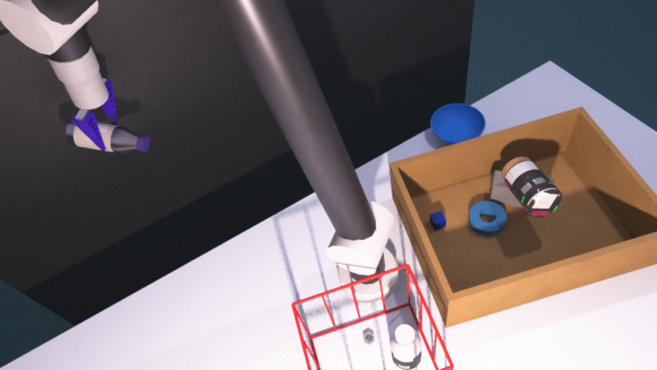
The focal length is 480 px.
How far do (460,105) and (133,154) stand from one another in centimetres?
77.5

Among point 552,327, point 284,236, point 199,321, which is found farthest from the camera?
point 284,236

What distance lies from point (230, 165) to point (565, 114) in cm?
82.8

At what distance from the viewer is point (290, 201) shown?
1.573 m

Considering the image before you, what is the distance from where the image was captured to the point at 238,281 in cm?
98.4

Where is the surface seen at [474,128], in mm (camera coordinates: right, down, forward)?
(337, -131, 1115)

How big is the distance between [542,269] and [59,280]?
3.882ft

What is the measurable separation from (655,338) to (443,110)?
607 millimetres

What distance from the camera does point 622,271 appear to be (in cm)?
86.0

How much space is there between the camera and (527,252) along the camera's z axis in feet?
3.029

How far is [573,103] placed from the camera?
3.690 feet

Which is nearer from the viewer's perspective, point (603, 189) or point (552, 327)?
point (552, 327)

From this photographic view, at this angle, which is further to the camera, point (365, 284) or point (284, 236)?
point (284, 236)

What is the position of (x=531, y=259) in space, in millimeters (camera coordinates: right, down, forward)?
(382, 140, 913)

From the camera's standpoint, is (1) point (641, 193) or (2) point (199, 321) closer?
(1) point (641, 193)

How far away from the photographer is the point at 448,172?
3.294 feet

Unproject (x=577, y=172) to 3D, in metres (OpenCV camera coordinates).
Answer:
(0.519, -0.027, 1.010)

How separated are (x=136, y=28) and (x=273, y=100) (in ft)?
1.766

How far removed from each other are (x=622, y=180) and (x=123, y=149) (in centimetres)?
92.1

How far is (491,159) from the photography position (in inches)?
39.66

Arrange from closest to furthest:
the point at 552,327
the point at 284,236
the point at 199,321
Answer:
the point at 552,327, the point at 199,321, the point at 284,236

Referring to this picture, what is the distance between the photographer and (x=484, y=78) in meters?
2.336

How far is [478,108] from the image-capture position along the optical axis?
116.0 cm
